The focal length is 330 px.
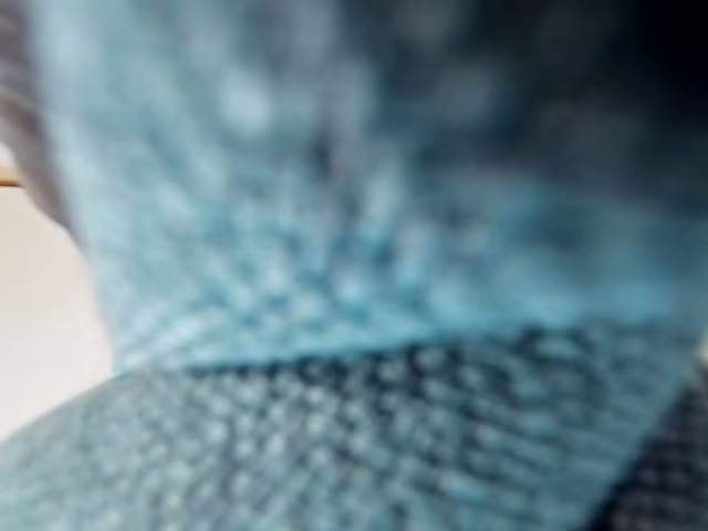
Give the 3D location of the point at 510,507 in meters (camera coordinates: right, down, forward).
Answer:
(0.024, 0.033, 0.047)

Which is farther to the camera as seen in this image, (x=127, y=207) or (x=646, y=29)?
(x=127, y=207)

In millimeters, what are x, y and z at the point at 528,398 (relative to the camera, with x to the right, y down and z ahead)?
(30, 20, 55)

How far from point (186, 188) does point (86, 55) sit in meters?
0.026

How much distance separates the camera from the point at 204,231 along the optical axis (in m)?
0.062

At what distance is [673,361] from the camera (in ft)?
0.198

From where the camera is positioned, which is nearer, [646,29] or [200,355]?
[646,29]

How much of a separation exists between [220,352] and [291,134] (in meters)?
0.049

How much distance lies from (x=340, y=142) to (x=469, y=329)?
0.039 m

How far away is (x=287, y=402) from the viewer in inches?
2.57

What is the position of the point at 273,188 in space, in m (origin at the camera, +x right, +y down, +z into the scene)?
(-0.012, -0.015, 0.057)

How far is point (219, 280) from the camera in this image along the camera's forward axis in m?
0.065

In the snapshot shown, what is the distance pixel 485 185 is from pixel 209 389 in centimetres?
6.8

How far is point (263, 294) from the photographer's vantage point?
0.213 ft

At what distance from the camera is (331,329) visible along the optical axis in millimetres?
66

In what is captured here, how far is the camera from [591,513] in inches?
1.85

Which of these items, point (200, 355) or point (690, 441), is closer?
point (690, 441)

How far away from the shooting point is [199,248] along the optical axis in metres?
0.064

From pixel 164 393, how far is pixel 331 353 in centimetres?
4.0

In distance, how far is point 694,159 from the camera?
0.161 ft
